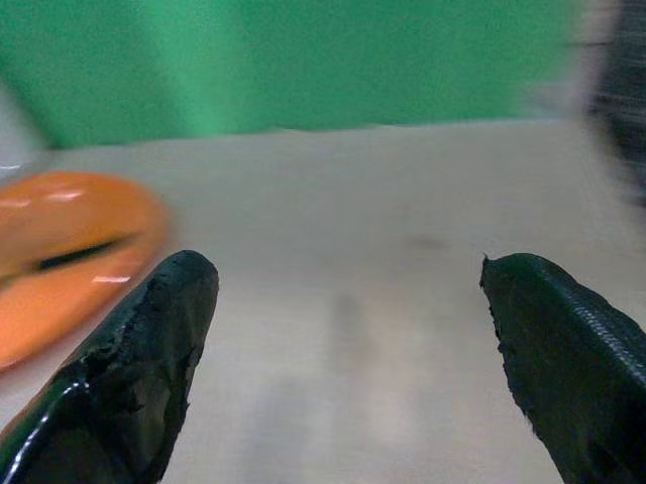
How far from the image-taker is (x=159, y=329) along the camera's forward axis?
6.9 cm

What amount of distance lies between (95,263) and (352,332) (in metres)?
0.187

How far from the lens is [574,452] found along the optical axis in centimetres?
6.8

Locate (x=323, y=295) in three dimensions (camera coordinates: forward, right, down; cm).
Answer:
(24.7, 0.0, 3.5)

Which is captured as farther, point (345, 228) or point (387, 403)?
point (345, 228)

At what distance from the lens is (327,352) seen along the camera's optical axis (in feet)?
0.723

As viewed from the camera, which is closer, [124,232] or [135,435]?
[135,435]

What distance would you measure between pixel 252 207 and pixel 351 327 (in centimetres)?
13.5

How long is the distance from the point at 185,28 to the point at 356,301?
28.7cm

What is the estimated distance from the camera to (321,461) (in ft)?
0.599

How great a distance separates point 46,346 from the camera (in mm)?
242

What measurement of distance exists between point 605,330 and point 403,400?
0.149m

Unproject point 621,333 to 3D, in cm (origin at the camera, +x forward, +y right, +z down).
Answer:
(6.3, 4.6, 1.5)

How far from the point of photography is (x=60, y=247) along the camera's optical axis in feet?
0.988

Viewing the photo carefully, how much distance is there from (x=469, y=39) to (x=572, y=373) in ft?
1.035

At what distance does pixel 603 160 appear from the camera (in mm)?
317

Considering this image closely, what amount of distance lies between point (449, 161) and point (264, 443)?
0.808ft

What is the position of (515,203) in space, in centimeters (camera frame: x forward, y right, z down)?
(29.0, 13.7, -2.5)

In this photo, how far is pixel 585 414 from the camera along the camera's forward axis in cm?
6.5

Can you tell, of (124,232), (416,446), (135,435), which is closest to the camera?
(135,435)

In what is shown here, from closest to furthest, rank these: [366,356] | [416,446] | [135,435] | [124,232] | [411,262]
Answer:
[135,435], [416,446], [366,356], [411,262], [124,232]

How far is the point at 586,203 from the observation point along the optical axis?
28.5 centimetres
